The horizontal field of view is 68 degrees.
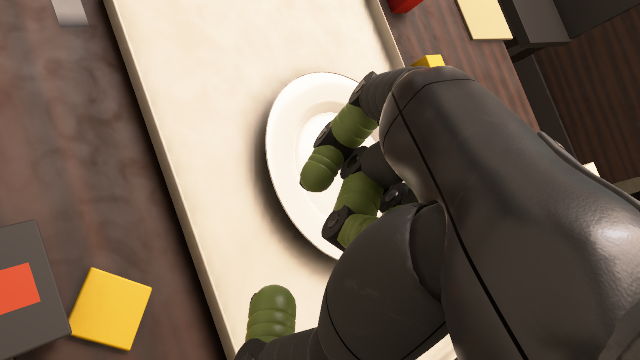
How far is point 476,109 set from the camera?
112 mm

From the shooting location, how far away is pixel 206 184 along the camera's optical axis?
1.451 feet

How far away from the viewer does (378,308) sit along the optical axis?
10.2cm

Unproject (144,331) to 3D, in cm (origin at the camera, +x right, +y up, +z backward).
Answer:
(-13.8, -11.9, -37.4)

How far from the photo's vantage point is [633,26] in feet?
7.008

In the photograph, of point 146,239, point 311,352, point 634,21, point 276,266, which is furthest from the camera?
point 634,21

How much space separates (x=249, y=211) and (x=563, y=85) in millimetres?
2378

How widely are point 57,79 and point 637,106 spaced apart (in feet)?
8.093

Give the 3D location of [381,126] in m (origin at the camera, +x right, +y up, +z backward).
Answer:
(0.017, 0.015, -0.132)

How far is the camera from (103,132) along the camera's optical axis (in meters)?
0.401

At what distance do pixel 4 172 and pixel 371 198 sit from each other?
0.991 ft

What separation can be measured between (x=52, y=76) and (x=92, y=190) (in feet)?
0.327

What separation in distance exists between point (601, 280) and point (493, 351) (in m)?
0.019

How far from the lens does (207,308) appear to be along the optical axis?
411 millimetres

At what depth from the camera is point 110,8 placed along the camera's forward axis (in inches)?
16.69

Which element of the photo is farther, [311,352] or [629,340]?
[311,352]

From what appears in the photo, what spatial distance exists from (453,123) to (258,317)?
0.295 ft

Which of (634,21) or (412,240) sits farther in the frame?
(634,21)

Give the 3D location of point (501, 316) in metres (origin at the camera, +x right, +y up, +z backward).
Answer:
(0.029, -0.022, -0.076)

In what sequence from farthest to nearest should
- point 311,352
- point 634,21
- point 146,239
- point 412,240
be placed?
1. point 634,21
2. point 146,239
3. point 311,352
4. point 412,240

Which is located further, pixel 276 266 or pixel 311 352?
pixel 276 266

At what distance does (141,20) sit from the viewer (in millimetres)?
452

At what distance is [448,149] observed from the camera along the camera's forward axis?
10.4 cm
